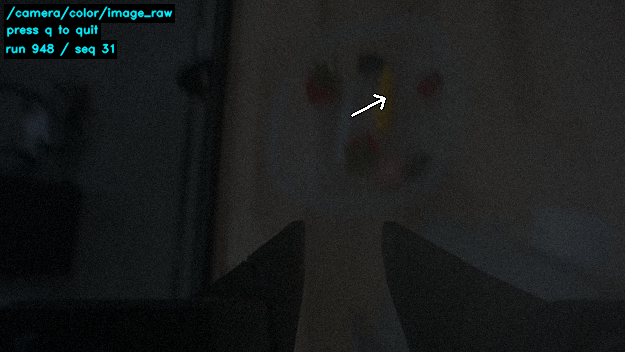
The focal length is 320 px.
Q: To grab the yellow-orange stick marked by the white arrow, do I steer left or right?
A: Right
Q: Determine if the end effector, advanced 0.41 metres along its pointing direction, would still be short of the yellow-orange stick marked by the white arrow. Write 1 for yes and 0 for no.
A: 0
